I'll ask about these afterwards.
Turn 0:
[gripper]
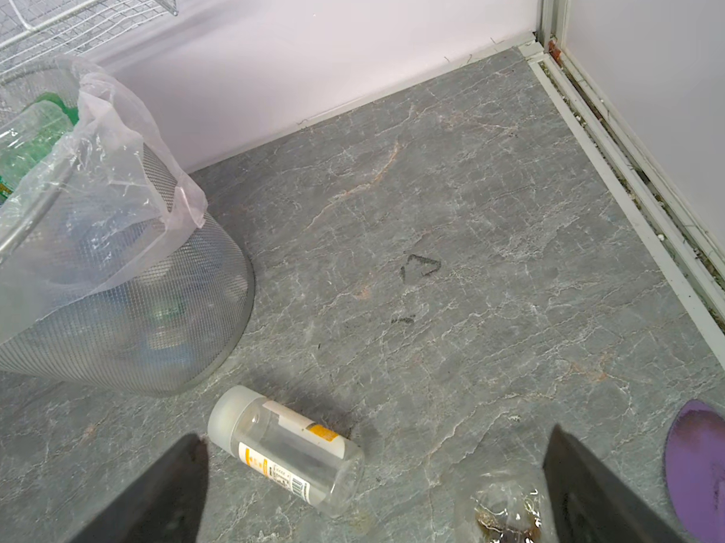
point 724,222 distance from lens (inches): 15.9
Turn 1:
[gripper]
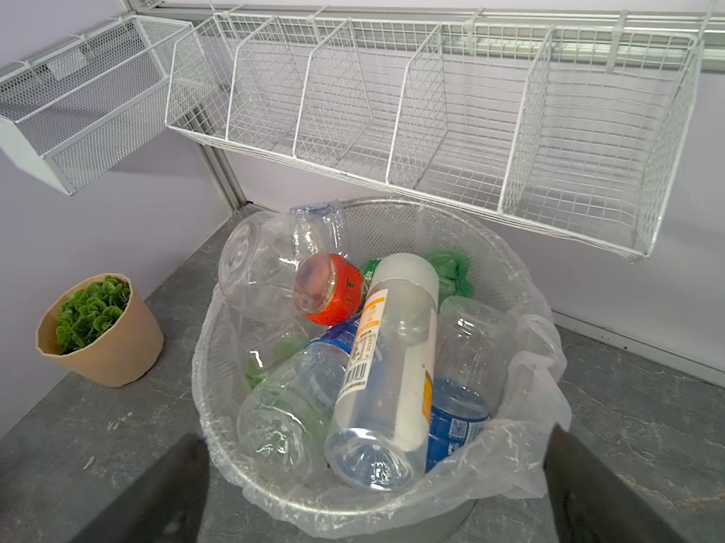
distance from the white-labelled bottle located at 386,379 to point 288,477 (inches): 3.4
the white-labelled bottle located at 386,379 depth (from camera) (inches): 9.8
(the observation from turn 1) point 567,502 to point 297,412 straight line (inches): 7.5
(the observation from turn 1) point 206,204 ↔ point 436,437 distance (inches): 29.4
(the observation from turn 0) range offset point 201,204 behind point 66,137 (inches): 5.6
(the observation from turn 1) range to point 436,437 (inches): 11.9
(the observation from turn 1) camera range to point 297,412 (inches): 10.1
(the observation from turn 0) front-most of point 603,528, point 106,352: point 603,528
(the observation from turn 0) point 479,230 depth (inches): 18.5
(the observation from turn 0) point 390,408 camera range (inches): 16.7
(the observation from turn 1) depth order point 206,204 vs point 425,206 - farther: point 206,204
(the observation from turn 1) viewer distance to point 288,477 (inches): 10.3
